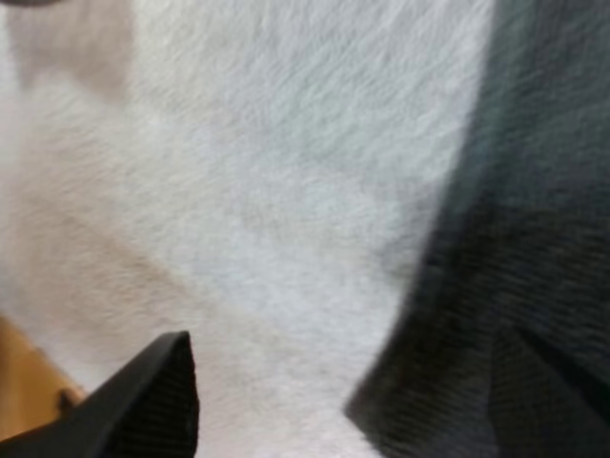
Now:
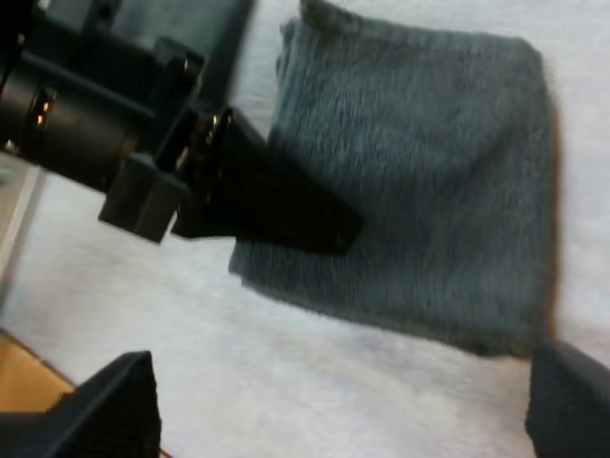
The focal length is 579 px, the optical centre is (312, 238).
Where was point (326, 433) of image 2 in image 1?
out of view
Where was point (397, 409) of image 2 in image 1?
out of view
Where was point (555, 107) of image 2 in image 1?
out of view
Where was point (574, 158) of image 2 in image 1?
out of view
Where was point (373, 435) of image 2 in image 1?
out of view
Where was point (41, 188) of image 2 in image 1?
out of view
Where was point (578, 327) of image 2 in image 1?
out of view
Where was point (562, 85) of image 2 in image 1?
out of view
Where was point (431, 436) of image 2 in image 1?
out of view
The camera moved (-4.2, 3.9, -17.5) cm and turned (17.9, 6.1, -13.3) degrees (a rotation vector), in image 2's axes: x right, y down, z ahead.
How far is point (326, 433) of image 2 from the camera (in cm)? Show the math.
In image 1: out of view, so can't triangulate
Depth by eye ≈ 34.9 cm
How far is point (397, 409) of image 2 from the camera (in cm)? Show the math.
In image 1: out of view, so can't triangulate
Depth by eye ≈ 32.2 cm
